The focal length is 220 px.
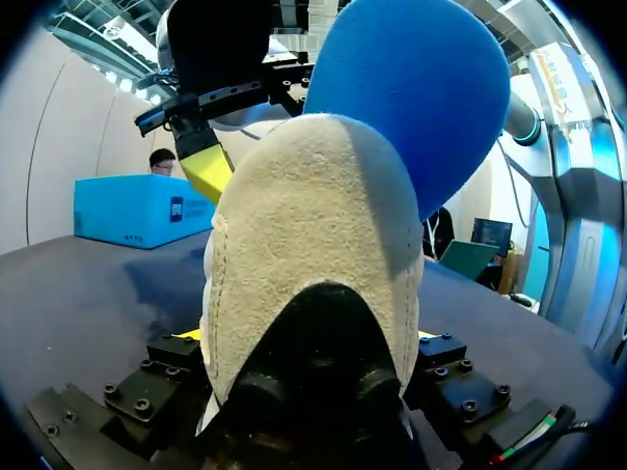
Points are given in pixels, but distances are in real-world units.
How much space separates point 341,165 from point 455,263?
3.095 ft

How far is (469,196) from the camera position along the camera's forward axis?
213.8 centimetres

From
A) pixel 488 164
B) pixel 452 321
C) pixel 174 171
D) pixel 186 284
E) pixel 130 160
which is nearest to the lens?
pixel 452 321

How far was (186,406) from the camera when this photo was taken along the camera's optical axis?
50 mm

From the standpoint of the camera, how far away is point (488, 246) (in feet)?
2.412

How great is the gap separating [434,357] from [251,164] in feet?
0.325

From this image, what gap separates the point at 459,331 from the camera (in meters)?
0.176

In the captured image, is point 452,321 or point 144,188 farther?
point 144,188

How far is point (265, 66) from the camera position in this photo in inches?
4.67

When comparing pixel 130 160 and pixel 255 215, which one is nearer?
pixel 255 215

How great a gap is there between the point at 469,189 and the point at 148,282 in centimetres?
290.4

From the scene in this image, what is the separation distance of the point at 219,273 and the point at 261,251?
15mm

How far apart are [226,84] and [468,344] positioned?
289 millimetres

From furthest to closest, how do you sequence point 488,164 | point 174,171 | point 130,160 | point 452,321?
1. point 488,164
2. point 174,171
3. point 130,160
4. point 452,321

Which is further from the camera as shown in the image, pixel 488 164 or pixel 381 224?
pixel 488 164

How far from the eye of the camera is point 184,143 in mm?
100

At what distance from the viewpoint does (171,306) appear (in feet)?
0.557

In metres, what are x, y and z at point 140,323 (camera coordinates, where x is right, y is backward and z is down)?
(-0.142, -0.128, 0.072)

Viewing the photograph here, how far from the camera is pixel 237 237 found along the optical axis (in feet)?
0.207

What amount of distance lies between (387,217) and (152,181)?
1.334 feet

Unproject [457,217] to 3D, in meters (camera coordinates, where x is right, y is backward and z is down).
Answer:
(1.639, -2.113, -0.210)

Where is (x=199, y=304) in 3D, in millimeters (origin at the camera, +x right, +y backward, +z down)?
(-112, -188, 68)

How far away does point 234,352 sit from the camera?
56 mm
